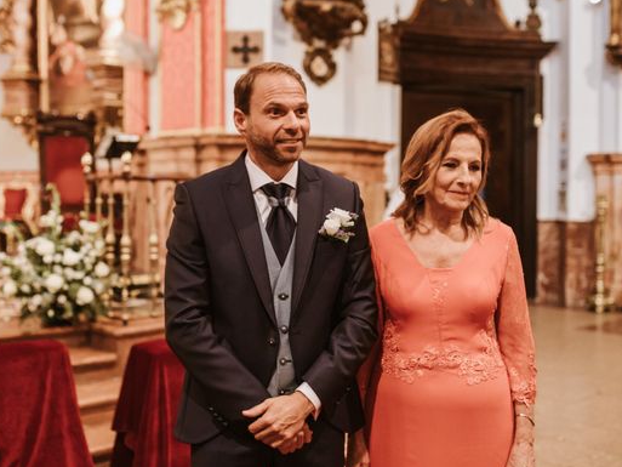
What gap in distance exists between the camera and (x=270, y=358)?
183 cm

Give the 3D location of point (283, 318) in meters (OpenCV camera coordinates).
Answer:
(-0.07, 0.21, 1.83)

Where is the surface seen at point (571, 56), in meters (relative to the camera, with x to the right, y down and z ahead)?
(3.25, -2.21, 9.20)

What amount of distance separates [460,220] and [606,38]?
7916 millimetres

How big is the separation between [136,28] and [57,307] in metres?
4.12

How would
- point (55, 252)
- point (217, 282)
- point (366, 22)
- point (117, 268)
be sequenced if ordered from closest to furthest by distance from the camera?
1. point (217, 282)
2. point (55, 252)
3. point (117, 268)
4. point (366, 22)

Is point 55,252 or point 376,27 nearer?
point 55,252

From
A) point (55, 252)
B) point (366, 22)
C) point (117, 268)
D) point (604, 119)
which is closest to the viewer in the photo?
point (55, 252)

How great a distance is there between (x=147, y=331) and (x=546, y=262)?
6242 mm

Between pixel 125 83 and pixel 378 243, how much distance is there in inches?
261

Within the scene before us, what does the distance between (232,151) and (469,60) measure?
407 cm

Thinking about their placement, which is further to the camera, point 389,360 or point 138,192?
point 138,192

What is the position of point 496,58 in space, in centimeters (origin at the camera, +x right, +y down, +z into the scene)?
(239, -225, 950)

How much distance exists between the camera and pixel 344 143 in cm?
693

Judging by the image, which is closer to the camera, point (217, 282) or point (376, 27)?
point (217, 282)

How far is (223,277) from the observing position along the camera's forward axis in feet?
5.98

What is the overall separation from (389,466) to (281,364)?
1.50ft

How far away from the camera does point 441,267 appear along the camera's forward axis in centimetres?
205

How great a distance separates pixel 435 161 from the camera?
2.01 m

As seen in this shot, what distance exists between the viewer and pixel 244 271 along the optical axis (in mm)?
1819

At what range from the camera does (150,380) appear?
334 centimetres

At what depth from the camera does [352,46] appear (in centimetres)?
758

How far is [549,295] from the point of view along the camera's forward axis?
9.51 metres
